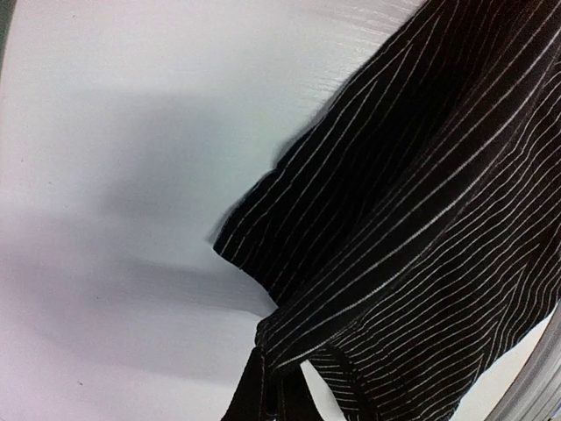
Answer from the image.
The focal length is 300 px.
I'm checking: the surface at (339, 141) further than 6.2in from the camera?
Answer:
No
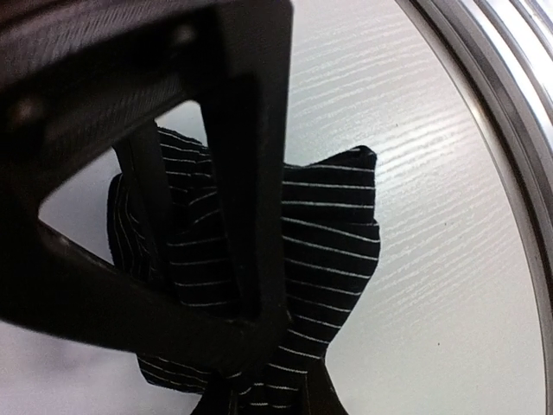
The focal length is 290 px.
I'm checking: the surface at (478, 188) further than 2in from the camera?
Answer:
Yes
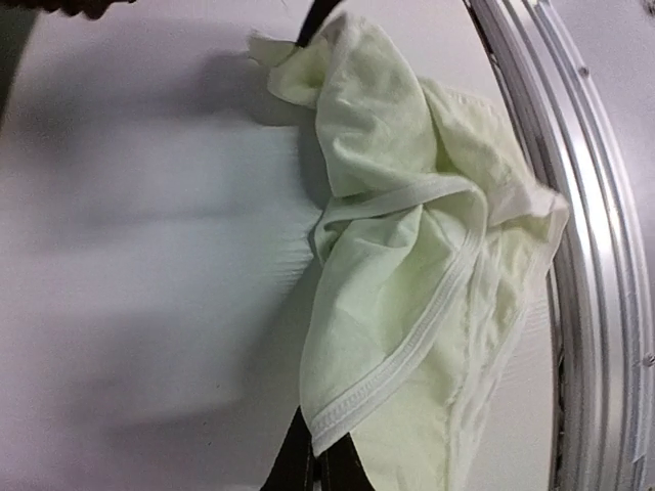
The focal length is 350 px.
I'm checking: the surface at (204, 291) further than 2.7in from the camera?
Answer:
Yes
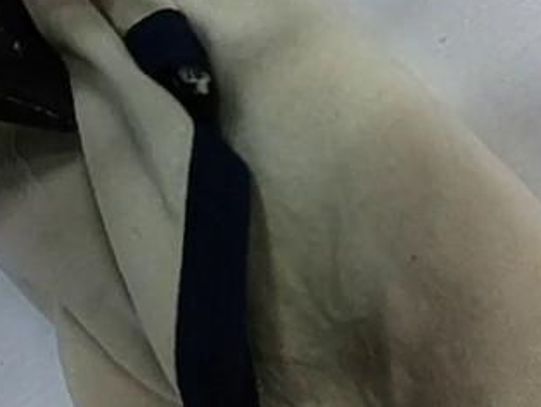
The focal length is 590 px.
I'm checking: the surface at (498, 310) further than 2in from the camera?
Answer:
Yes
